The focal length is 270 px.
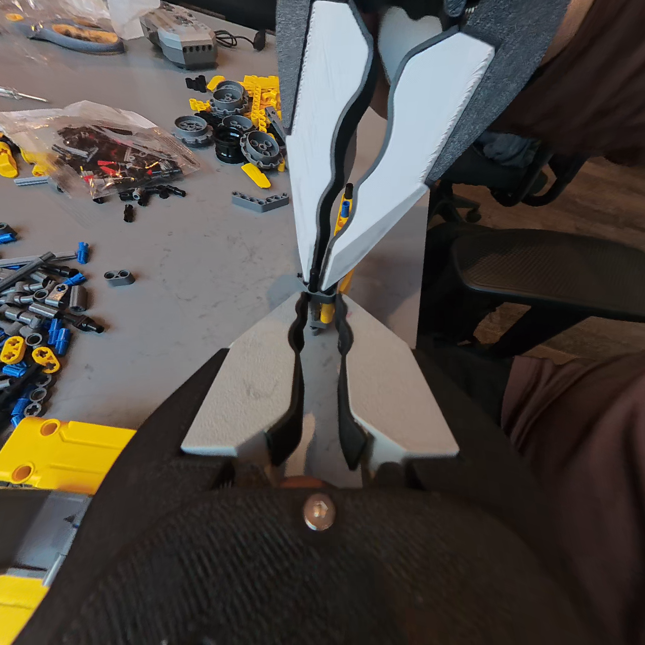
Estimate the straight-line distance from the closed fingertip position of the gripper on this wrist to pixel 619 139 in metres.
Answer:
0.239

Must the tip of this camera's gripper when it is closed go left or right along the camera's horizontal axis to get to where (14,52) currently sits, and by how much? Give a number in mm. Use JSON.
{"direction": "left", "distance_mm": 349}

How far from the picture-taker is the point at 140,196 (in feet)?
0.728

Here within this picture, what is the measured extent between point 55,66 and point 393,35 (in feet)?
1.394

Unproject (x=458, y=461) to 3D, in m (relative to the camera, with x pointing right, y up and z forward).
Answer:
(0.031, -0.032, 0.062)

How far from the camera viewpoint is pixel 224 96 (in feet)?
0.975

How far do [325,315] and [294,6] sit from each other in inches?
4.96

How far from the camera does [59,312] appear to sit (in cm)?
16.4

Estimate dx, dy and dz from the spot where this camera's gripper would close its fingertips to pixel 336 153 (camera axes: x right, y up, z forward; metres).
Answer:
(0.006, 0.054, -0.041)

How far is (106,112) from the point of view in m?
0.249

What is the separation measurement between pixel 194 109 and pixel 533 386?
474 mm

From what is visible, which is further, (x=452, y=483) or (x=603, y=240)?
(x=603, y=240)

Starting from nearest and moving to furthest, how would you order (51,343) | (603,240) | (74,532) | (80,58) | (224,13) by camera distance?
(74,532), (51,343), (603,240), (80,58), (224,13)

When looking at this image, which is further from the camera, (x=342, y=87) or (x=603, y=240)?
(x=603, y=240)

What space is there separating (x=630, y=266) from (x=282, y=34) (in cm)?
38.0

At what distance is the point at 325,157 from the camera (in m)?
0.109

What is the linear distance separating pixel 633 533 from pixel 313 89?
0.944 feet

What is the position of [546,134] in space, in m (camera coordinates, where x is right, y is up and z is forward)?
(0.161, 0.135, 0.194)

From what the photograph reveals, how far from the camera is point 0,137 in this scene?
0.748 ft

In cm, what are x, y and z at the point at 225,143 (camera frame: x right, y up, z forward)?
(-9.1, 16.7, 25.3)

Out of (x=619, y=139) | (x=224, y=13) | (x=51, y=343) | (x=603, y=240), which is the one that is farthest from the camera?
(x=224, y=13)

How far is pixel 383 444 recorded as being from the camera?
0.216 ft

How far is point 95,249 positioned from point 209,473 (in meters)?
0.215

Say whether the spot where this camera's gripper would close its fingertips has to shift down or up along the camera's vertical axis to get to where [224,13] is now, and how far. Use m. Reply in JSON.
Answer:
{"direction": "up", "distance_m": 0.525}

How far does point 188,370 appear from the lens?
0.165 m

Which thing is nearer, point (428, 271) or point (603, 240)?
point (603, 240)

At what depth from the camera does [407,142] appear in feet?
0.323
